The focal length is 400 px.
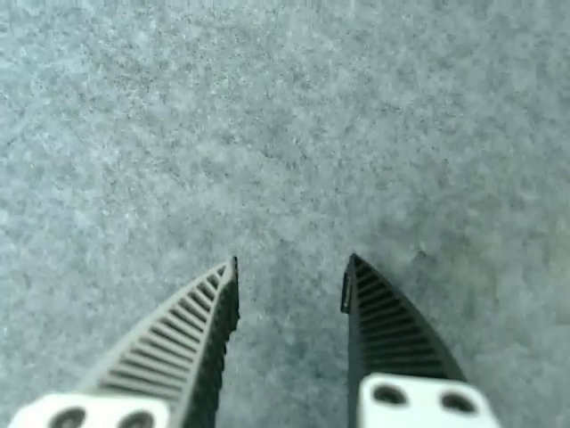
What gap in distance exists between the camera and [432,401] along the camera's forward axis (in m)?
0.073

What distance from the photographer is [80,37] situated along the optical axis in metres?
0.183

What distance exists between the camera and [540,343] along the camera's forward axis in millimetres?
163

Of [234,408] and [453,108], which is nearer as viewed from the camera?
[234,408]

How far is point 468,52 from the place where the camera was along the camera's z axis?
19.6 cm

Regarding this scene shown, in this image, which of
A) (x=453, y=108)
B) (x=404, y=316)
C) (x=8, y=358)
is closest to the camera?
(x=404, y=316)

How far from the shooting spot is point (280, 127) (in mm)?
179

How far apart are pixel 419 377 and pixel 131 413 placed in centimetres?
5.6

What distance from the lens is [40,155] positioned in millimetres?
167

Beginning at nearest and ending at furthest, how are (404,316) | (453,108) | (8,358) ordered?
(404,316)
(8,358)
(453,108)

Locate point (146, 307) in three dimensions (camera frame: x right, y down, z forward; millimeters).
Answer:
(-53, 35, 154)

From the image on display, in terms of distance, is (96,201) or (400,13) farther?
(400,13)

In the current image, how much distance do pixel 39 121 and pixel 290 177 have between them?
109mm

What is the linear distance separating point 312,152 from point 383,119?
37 millimetres

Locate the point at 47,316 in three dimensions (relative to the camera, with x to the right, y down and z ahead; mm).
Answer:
(-89, 38, 151)

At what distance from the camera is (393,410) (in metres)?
0.072

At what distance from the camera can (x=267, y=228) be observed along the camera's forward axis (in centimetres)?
16.6

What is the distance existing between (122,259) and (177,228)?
0.079 feet

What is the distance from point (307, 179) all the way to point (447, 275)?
0.071 metres

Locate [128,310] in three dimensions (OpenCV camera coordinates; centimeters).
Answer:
(-5.9, 3.6, 15.4)

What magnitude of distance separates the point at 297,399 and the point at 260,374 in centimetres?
1.7

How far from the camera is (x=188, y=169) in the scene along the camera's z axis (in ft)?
0.559
